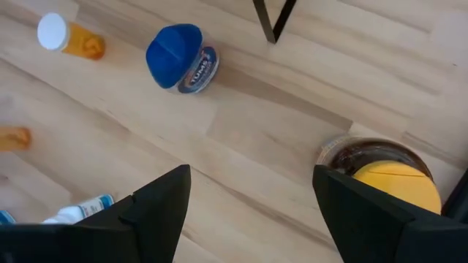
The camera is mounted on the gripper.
Along where the gripper points, the separation between its tips and the yellow cap at pixel (389,175) is 1.1 inches.
To reach the yellow cap at pixel (389,175), the hand has to go right.
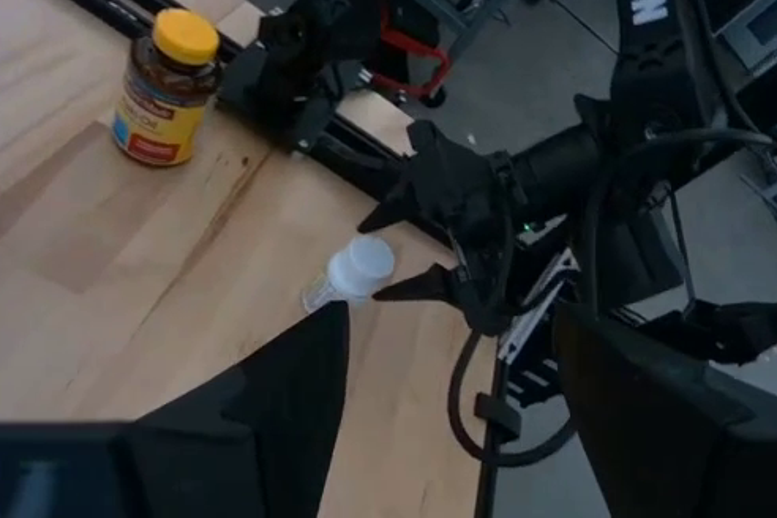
Along where the gripper points, the separation between its tips and the white bottle at pixel (362,264) is 11.8 inches.
To reach the white bottle at pixel (362,264), the hand has to go left.
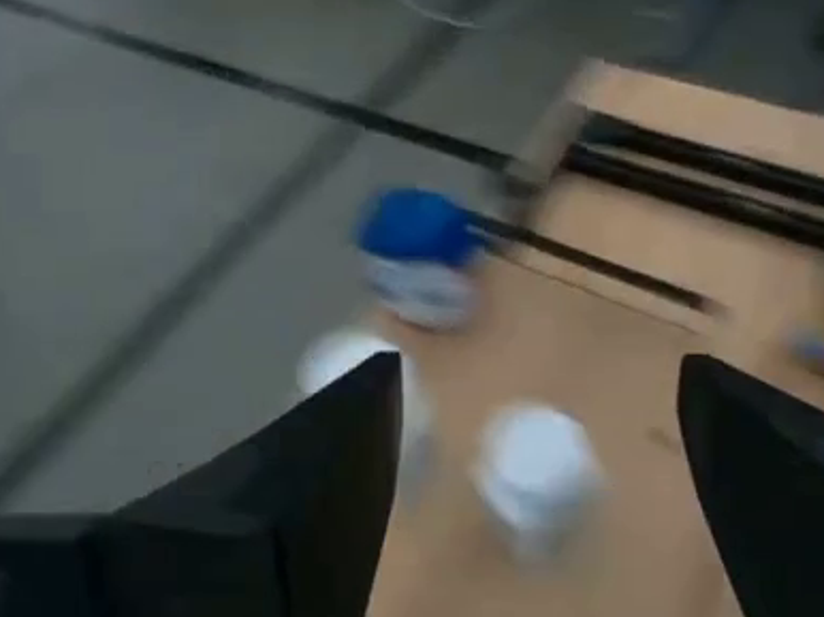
Along where the gripper points, the separation between its tips and the blue-capped bottle at pixel (415,240) is 10.1 inches.
To reach the blue-capped bottle at pixel (415,240), the hand has to go left.
